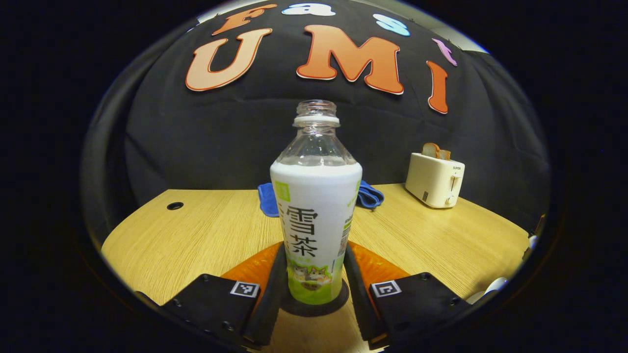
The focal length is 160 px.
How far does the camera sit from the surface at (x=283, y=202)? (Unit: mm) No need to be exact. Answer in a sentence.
By my estimate, the surface at (x=283, y=202) is 88 mm from the camera.
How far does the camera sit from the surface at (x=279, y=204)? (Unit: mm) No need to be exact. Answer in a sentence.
By my estimate, the surface at (x=279, y=204) is 93 mm from the camera.
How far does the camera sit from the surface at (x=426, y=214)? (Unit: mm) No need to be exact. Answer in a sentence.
By my estimate, the surface at (x=426, y=214) is 325 mm from the camera.
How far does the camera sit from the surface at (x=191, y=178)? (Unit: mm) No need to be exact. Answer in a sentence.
By my estimate, the surface at (x=191, y=178) is 414 mm from the camera.
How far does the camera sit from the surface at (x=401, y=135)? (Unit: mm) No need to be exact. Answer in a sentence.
By my estimate, the surface at (x=401, y=135) is 463 mm from the camera.
